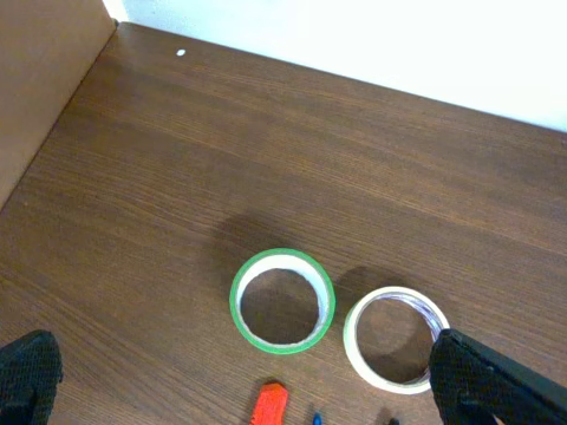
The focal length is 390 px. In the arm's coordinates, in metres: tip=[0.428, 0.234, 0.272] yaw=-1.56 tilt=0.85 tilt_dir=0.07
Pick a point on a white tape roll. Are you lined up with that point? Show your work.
White tape roll: at (406, 295)
Going straight down, the gripper lands at: (264, 366)
Gap right in the picture ≈ 0.134 m
Gap up in the picture ≈ 0.063 m
Picture right, in the arm's axes = (cos(yaw), sin(yaw)) = (cos(-1.56), sin(-1.56)) = (0.011, -1.000)
Picture up, in the arm's axes = (-sin(yaw), cos(yaw)) = (1.000, 0.011)
Move = gap right * picture right + gap up * picture up = 0.134 * (0.011, -1.000) + 0.063 * (1.000, 0.011) = (0.064, -0.133) m
New position = tip + move = (0.428, 0.234) + (0.064, -0.133) = (0.492, 0.101) m
Distance to move = sqrt(0.064^2 + (-0.133)^2) = 0.148 m
Lined up (within 0.02 m)? 0.148 >= 0.02, so no
